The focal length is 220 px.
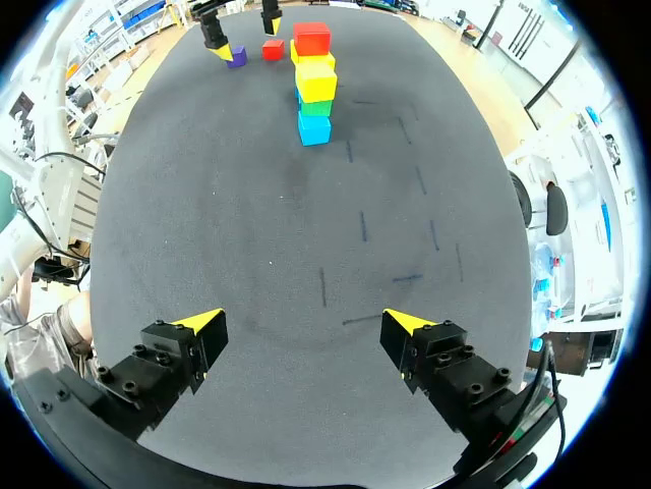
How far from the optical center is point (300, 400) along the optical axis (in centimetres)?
17.3

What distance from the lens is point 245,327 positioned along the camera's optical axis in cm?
18.8

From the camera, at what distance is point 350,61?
0.272m

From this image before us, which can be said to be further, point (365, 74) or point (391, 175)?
point (365, 74)

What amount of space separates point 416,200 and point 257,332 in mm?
216

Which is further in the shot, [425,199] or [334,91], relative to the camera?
[425,199]

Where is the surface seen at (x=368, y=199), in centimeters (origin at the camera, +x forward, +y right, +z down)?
(21.7, 5.8, -4.0)

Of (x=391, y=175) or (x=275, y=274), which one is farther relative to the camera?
(x=391, y=175)

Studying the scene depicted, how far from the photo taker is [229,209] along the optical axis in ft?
0.696

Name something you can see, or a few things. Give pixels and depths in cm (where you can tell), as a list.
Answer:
- pyramid (314, 80): 15.0 cm
- loose red cube (272, 48)

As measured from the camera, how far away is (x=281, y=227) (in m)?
0.209

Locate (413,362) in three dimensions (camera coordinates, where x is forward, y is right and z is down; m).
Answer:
(0.068, 0.040, 0.049)

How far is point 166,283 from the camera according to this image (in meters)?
0.194

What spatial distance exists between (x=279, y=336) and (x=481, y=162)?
1.168ft

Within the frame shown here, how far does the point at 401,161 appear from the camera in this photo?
228 mm

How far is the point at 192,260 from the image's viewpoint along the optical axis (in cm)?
20.0

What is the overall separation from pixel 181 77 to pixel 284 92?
23.7 cm

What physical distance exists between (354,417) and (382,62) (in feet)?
1.723
